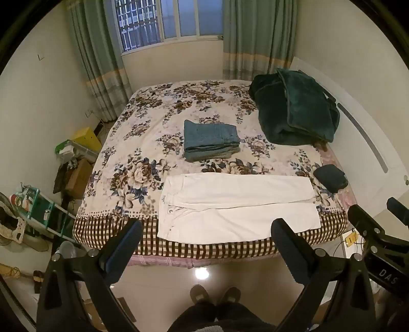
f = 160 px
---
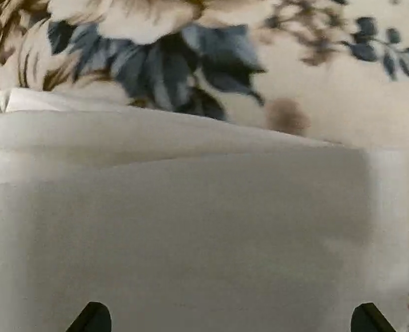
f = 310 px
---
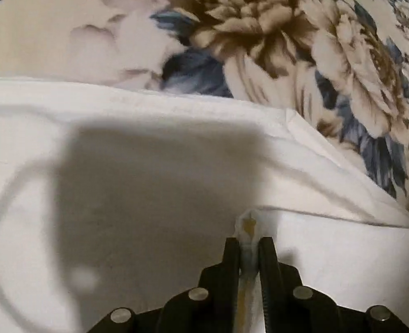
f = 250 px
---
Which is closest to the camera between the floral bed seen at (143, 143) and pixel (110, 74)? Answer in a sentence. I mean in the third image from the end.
Depth-wise, of the floral bed seen at (143, 143) and pixel (110, 74), the nearer is the floral bed seen at (143, 143).
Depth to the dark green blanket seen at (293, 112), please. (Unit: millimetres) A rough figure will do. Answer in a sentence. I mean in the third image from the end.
The camera is separated from the dark green blanket seen at (293, 112) by 825 mm.
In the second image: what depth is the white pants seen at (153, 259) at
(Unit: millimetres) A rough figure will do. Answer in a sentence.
The white pants seen at (153, 259) lie at roughly 156 mm from the camera.
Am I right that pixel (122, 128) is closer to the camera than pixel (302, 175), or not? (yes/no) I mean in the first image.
No.
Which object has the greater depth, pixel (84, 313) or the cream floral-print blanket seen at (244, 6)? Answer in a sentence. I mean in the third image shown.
Measured from the camera, the farther of pixel (84, 313) and the cream floral-print blanket seen at (244, 6) is the cream floral-print blanket seen at (244, 6).
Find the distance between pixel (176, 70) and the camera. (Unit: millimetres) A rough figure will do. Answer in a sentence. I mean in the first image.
Measured from the camera, pixel (176, 70) is 1640 mm away.
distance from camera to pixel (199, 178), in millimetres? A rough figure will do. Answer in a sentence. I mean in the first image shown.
Relative to the camera, pixel (199, 178) sits at a depth of 852 mm.
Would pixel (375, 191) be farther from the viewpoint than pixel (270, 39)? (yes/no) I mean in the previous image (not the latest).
No.
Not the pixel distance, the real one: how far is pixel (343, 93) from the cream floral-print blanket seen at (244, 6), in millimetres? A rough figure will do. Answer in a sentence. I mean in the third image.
A string stretched from pixel (343, 93) to the cream floral-print blanket seen at (244, 6) would measure 121 mm.
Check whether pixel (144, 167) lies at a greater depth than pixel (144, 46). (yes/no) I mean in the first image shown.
No.
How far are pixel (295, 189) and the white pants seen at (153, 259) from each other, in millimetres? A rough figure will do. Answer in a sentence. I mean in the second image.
Between pixel (295, 189) and the white pants seen at (153, 259), the distance is 87 mm.
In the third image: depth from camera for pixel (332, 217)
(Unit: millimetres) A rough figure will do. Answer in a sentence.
The distance from the camera to pixel (332, 217) comes out to 163 mm.
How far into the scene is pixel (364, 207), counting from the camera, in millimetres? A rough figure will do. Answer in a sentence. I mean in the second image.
From where the picture was taken, pixel (364, 207) is about 158 mm away.
